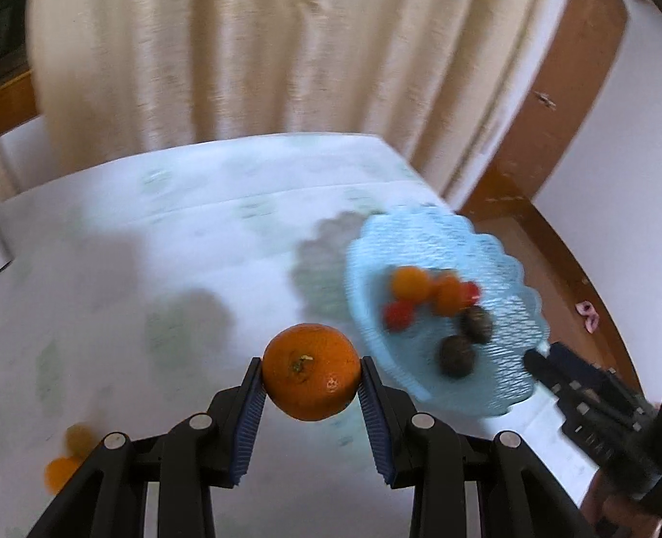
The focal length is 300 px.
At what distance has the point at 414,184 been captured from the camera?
0.434 metres

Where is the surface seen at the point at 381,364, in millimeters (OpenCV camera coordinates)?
(43, 80, 241)

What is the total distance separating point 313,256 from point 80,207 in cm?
29.9

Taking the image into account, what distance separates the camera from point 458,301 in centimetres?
26.1

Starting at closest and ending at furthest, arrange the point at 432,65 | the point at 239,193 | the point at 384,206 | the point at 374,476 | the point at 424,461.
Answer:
the point at 424,461 < the point at 374,476 < the point at 239,193 < the point at 384,206 < the point at 432,65

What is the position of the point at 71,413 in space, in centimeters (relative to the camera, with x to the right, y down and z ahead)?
(-20.4, 11.1, 14.5)

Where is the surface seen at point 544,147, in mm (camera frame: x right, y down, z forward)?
(1348, -785, 1398)

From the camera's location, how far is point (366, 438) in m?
0.200

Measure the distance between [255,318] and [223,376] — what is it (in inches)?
2.23

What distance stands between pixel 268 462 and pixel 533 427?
269 millimetres

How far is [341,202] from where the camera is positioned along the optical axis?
36.0cm

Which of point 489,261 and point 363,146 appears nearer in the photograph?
point 489,261

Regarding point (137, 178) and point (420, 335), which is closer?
point (420, 335)

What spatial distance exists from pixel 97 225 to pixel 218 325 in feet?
0.648

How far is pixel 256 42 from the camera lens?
0.470 metres

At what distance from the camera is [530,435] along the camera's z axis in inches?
8.72

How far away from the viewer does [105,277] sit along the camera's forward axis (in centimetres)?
22.5

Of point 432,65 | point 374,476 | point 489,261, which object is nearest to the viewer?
point 374,476

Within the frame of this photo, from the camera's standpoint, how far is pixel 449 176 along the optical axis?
922mm

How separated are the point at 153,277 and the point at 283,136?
0.292 metres

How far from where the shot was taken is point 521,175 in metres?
1.569

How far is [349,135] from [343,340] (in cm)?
44.8
